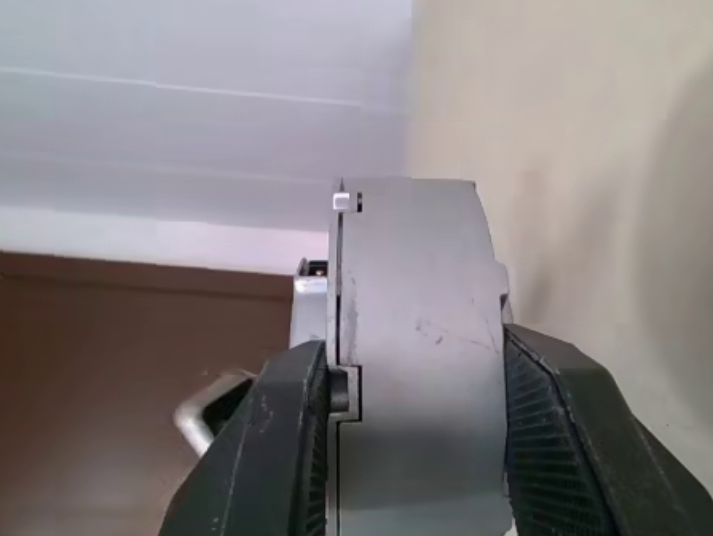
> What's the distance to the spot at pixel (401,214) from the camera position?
about 10.8 centimeters
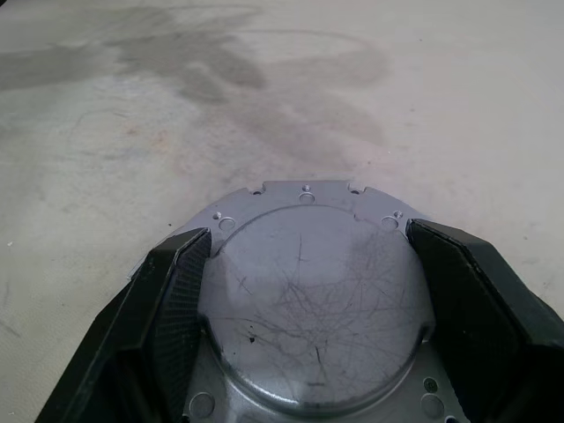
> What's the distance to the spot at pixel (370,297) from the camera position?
about 8.9 centimeters
